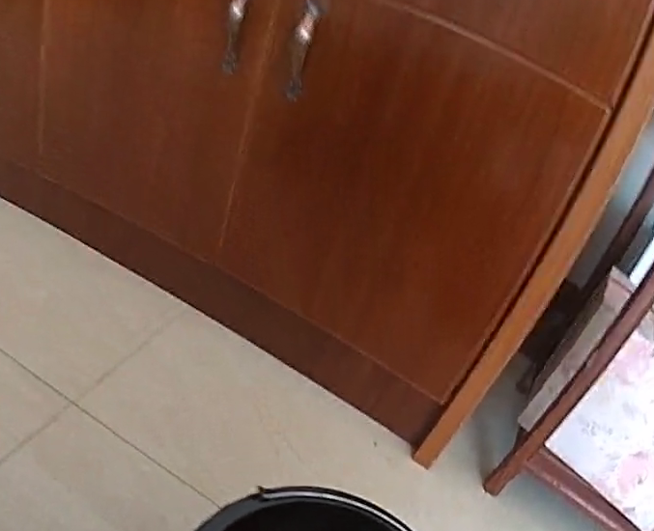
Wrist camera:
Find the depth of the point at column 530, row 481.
Roughly 882 mm

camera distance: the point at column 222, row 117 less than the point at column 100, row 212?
Yep

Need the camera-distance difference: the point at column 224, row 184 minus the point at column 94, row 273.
Roughly -134 mm

